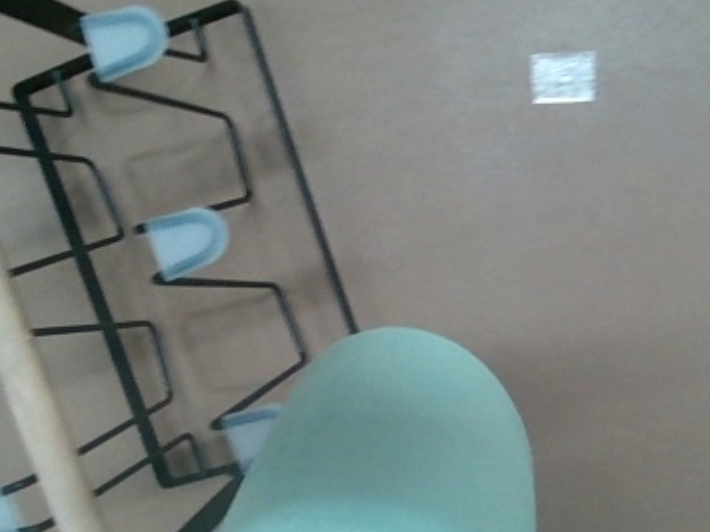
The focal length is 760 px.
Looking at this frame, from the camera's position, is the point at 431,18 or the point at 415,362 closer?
the point at 415,362

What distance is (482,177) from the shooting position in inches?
14.94

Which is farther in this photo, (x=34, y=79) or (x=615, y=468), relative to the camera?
(x=34, y=79)

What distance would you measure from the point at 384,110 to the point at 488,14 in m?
0.069

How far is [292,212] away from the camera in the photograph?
1.310 feet

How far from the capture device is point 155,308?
42.0cm

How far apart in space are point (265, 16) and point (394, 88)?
7.5 cm

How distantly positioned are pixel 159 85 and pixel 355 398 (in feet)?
0.963

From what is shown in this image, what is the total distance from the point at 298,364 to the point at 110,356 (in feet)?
0.348

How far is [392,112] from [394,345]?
22.0cm

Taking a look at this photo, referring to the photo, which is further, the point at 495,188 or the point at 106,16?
the point at 495,188

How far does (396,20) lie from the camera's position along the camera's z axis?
381 millimetres

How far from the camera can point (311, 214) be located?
396 mm

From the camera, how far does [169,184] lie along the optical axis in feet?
1.351

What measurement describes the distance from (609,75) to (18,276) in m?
0.331

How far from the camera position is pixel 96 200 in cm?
42.0

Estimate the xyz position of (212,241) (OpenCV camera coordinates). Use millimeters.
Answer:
(-46, -8, 252)

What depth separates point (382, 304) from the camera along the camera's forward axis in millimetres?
395

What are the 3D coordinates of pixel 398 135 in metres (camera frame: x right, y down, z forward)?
(0.023, -0.065, 0.386)

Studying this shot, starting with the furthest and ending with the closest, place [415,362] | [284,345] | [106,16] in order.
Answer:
[284,345]
[106,16]
[415,362]

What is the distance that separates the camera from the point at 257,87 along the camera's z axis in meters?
0.397

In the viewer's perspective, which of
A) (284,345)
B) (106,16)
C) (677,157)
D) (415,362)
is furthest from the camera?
(284,345)

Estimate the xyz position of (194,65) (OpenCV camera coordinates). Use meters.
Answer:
(-0.081, -0.102, 0.402)
